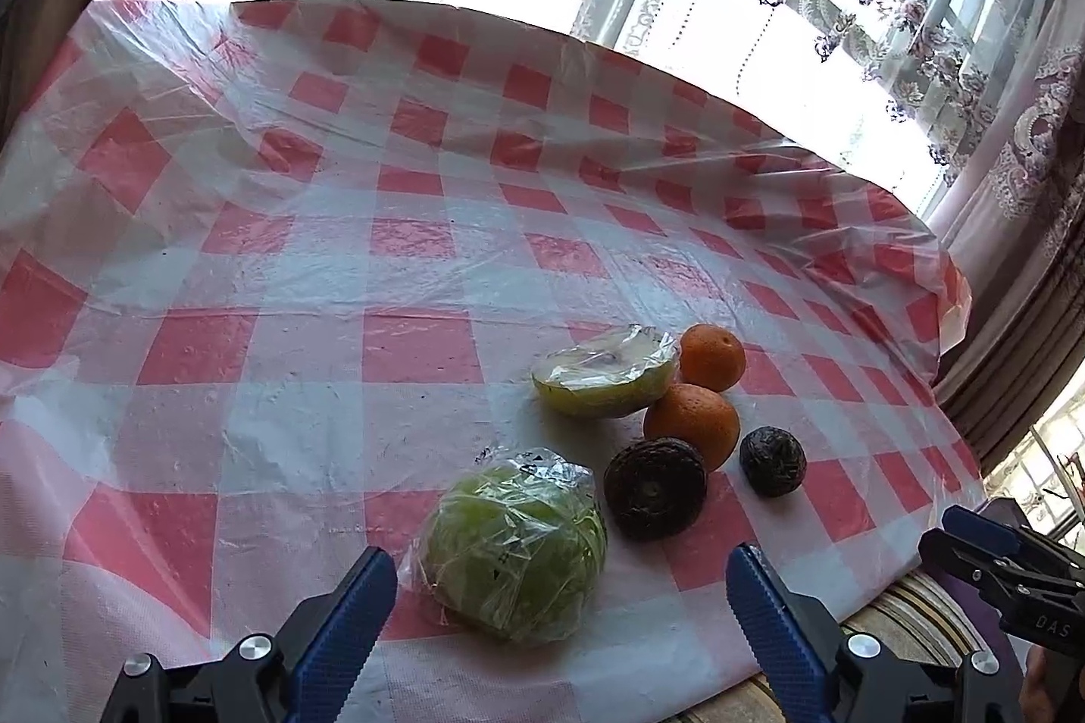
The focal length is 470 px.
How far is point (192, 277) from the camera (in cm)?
19.0
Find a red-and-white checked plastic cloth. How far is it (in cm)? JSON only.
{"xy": [273, 258], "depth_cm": 22.3}
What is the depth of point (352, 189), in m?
0.305
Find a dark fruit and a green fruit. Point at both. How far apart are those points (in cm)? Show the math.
Dark fruit: at (652, 480), depth ≈ 17.7 cm
Green fruit: at (614, 374), depth ≈ 18.9 cm
Gap in the image plane ≈ 4.4 cm
Depth gap = 18.9 − 17.7 = 1.2 cm
Distance = √(gap in the image plane² + depth gap²) = √(4.4² + 1.2²) = 4.6 cm
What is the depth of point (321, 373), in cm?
18.5
